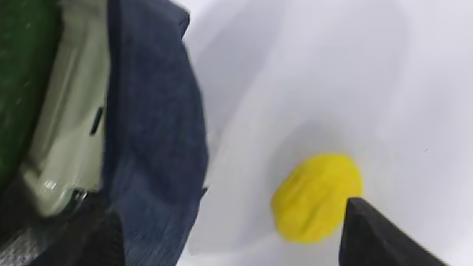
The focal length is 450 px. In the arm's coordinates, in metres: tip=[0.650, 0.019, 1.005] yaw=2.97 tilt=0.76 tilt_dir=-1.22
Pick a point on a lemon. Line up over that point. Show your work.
Lemon: at (316, 198)
Spot straight below the gripper: (358, 232)
Error right in the picture ≈ -0.028 m
Error up in the picture ≈ 0.025 m
Picture right, in the arm's axes = (cos(yaw), sin(yaw)) = (cos(2.97), sin(2.97)) = (-0.985, 0.171)
Picture up, in the arm's axes = (-sin(yaw), cos(yaw)) = (-0.171, -0.985)
Move = error right × picture right + error up × picture up = -0.028 × (-0.985, 0.171) + 0.025 × (-0.171, -0.985) = (0.023, -0.029) m
Target = tip + move = (0.650, 0.019) + (0.023, -0.029) = (0.673, -0.010) m
Distance to move = √(0.023² + (-0.029)²) = 0.037 m
Lined up to begin with (within 0.02 m)? 0.037 ≥ 0.02, so no
